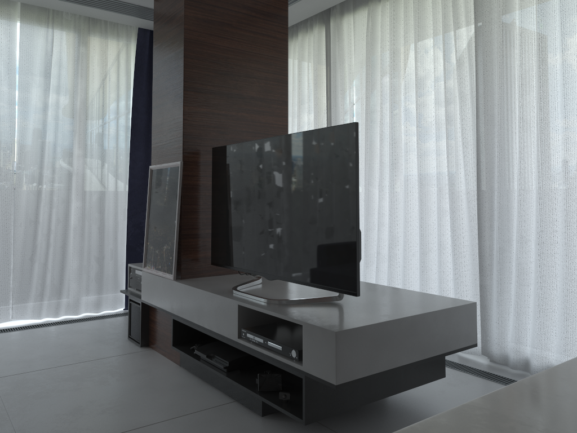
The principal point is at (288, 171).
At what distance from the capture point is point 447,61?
325cm

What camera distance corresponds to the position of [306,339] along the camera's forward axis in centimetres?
191

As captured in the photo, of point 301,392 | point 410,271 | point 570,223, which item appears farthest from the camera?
point 410,271

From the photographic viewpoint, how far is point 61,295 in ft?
13.4

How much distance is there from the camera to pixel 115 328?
3792 millimetres

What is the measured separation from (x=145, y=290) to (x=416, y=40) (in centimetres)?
248

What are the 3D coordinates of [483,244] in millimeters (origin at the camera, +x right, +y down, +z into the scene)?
(1176, 437, 3007)

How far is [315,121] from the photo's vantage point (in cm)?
430

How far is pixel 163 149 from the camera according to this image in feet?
10.6

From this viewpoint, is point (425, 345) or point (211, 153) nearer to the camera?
point (425, 345)

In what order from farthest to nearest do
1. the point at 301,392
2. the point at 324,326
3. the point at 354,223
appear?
the point at 301,392
the point at 354,223
the point at 324,326

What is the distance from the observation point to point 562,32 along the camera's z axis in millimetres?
2661

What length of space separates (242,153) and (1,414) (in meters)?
1.66

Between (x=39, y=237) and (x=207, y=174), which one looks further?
(x=39, y=237)

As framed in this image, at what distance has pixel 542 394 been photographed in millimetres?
541

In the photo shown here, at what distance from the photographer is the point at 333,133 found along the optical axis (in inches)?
84.0

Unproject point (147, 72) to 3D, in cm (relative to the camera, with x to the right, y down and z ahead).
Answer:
(-132, -93, 464)

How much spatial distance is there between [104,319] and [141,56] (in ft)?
7.65

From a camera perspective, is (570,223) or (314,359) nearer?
(314,359)

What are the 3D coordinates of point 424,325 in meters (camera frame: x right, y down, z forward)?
(0.56, 0.63, 2.07)

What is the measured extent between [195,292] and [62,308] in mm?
2045

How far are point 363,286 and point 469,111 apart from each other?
4.36 feet

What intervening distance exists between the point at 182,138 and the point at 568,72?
7.16 ft
